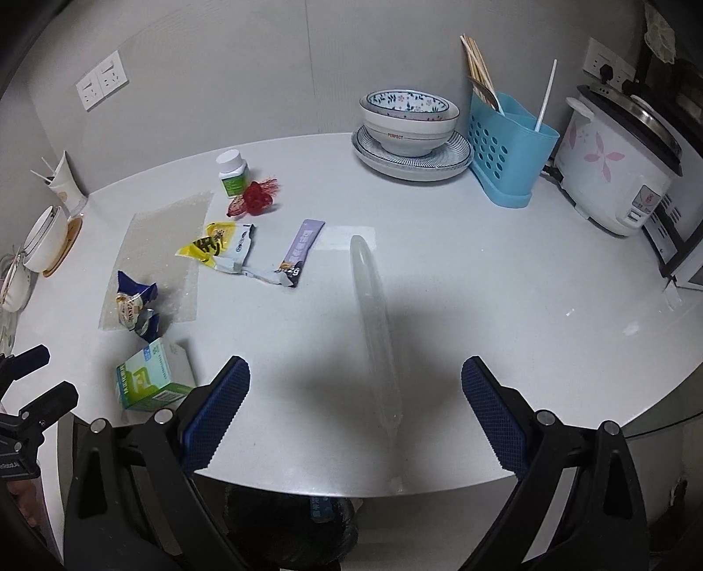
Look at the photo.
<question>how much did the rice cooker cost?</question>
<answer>can't tell its price from the photo.</answer>
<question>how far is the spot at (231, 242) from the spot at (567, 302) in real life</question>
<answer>424mm</answer>
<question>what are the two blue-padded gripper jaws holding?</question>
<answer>nothing, they're empty</answer>
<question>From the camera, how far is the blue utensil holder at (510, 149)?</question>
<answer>277mm</answer>
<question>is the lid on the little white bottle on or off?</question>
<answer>it's on</answer>
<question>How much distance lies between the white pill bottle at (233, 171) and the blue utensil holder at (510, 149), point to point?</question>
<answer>374mm</answer>
